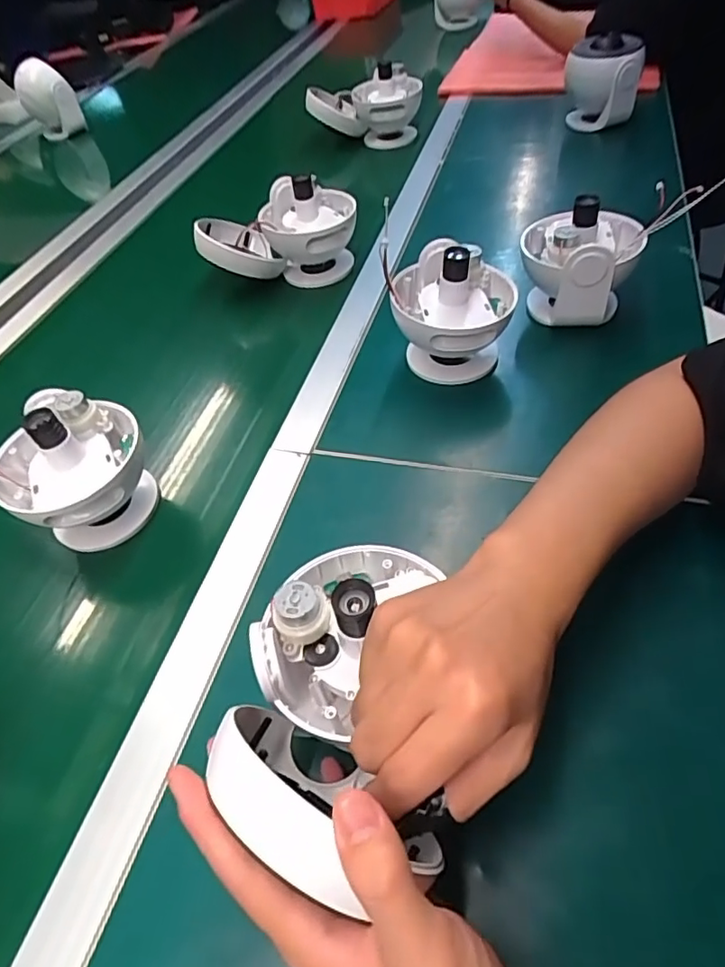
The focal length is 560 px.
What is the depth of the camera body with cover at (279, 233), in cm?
70.0
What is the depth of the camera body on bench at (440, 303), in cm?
54.6
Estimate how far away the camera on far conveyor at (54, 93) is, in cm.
114.2
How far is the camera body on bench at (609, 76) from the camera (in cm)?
92.0
